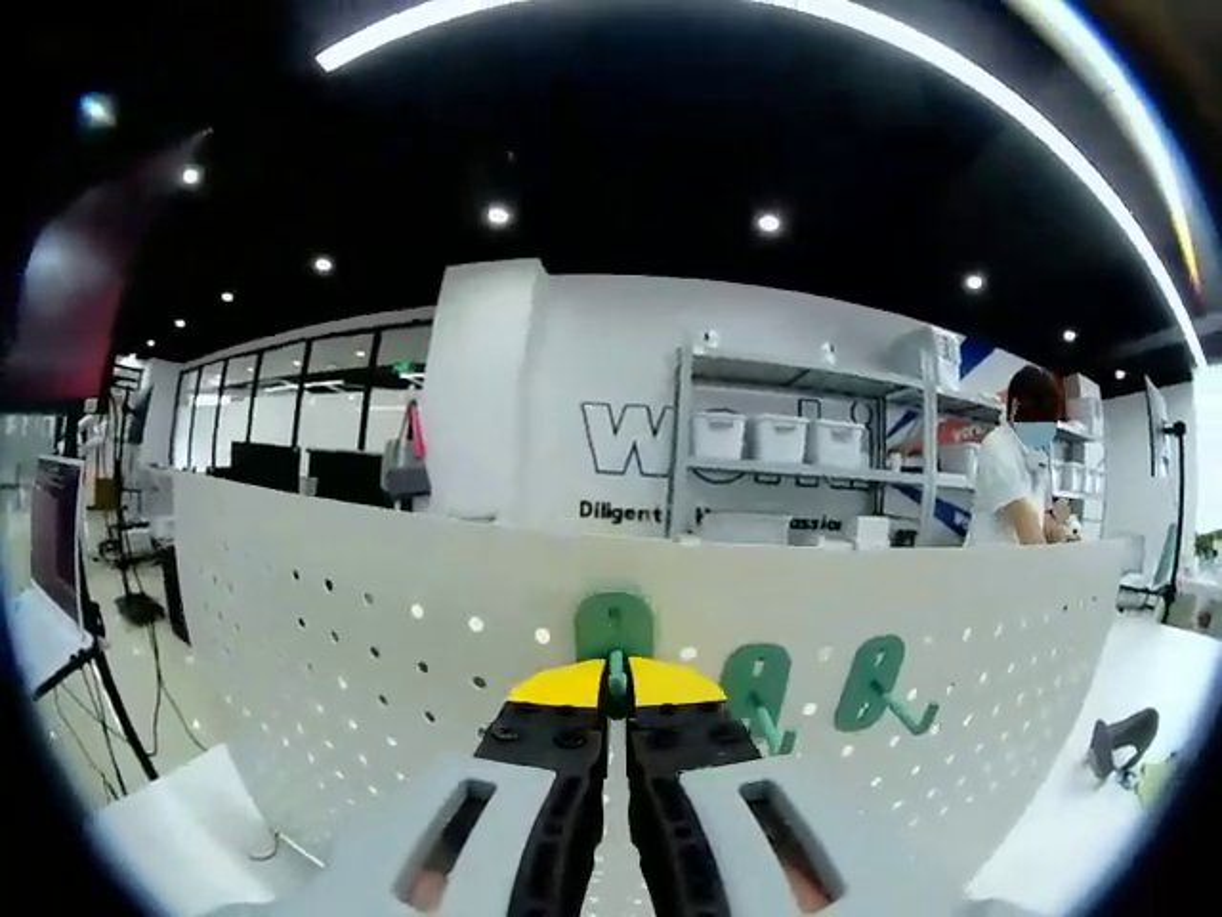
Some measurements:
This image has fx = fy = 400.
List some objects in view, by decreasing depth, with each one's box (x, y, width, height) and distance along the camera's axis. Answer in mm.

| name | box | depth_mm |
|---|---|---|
| black monitor | [307, 449, 84, 59] | 2986 |
| metal shelf | [691, 352, 231, 45] | 2180 |
| white storage bin | [699, 512, 93, 32] | 2151 |
| white storage bin | [693, 411, 54, 49] | 1990 |
| white storage bin | [748, 415, 62, 49] | 1968 |
| white storage bin | [890, 327, 72, 65] | 1951 |
| white storage bin | [808, 418, 57, 50] | 1907 |

